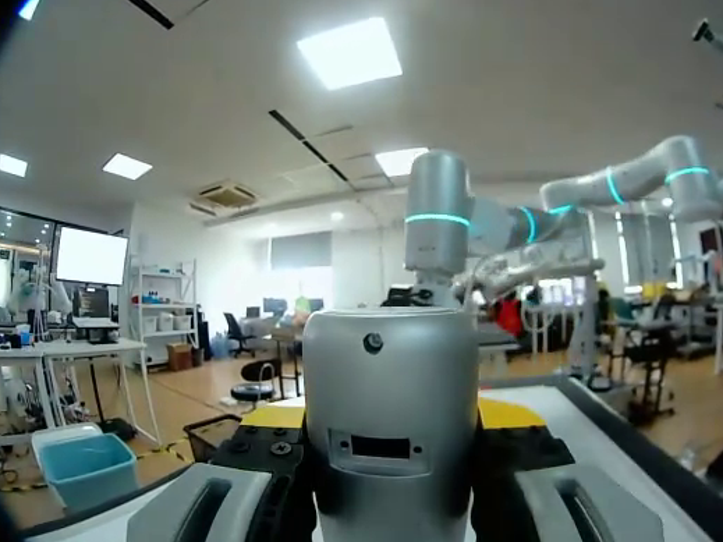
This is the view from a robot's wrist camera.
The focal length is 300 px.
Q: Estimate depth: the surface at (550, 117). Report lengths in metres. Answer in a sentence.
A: From the viewpoint of this photo, the surface at (550, 117) is 2.122 metres away.
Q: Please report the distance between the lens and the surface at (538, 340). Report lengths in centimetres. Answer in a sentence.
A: From the lens, the surface at (538, 340) is about 393.5 centimetres away.
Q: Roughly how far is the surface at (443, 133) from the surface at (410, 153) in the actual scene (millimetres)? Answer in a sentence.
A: From the surface at (443, 133) to the surface at (410, 153) it is 531 millimetres.
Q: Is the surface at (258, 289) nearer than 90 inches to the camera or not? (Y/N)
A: N
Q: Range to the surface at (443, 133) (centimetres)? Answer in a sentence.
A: From where the picture was taken, the surface at (443, 133) is about 268.3 centimetres away.
